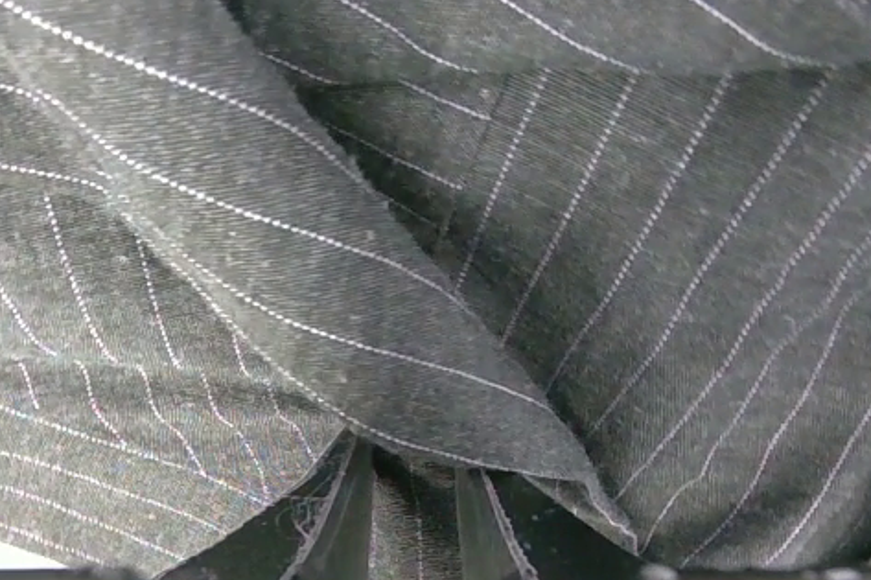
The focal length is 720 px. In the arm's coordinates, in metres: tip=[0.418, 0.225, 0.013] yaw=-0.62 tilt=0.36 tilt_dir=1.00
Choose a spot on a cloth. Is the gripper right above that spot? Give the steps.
Cloth: pixel (722, 301)
Where the gripper would land: (414, 437)
Error right in the picture ≈ 0.052 m
Error up in the picture ≈ 0.037 m
Picture right, in the arm's axes = (cos(yaw), sin(yaw)) = (cos(-0.62), sin(-0.62)) = (0.814, -0.581)
Picture up, in the arm's axes = (-sin(yaw), cos(yaw)) = (0.581, 0.814)
Move = error right · picture right + error up · picture up = 0.052 · (0.814, -0.581) + 0.037 · (0.581, 0.814) = (0.064, 0.000) m
Goal = tip + move = (0.418, 0.225) + (0.064, 0.000) = (0.482, 0.225) m
Length of the move = √(0.064² + 0.000²) = 0.064 m
Lined up (within 0.02 m)? 0.064 ≥ 0.02, so no
